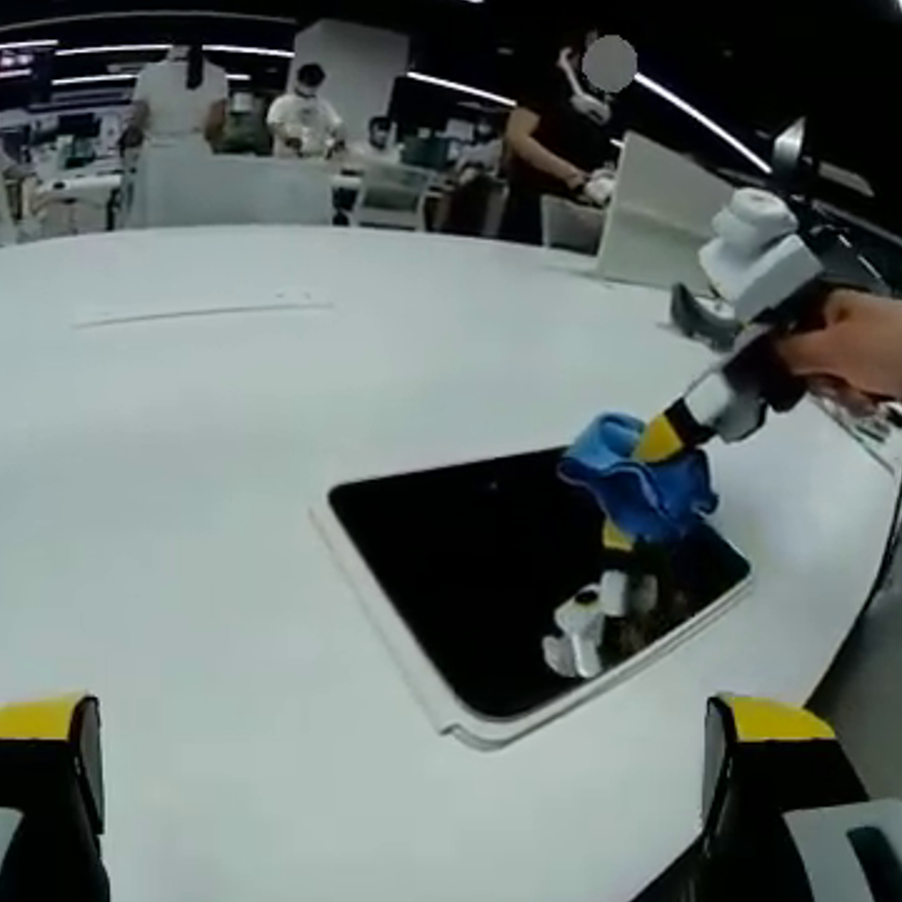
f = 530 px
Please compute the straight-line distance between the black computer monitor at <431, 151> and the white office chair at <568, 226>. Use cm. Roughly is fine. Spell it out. two hundred fifty-nine centimetres
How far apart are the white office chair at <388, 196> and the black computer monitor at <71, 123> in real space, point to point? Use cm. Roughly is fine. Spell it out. three hundred thirty-eight centimetres
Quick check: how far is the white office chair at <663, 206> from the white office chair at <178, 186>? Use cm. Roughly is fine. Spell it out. one hundred thirteen centimetres
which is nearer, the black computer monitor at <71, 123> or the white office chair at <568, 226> the white office chair
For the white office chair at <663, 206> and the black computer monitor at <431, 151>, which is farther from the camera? the black computer monitor
